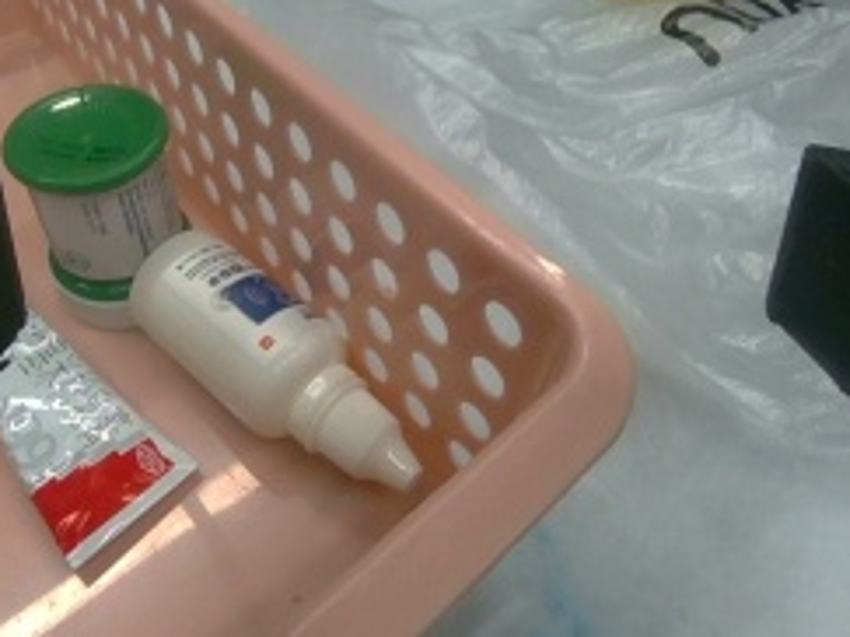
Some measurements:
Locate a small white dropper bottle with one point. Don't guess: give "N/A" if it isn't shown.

(264,344)

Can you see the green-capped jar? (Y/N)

Y.

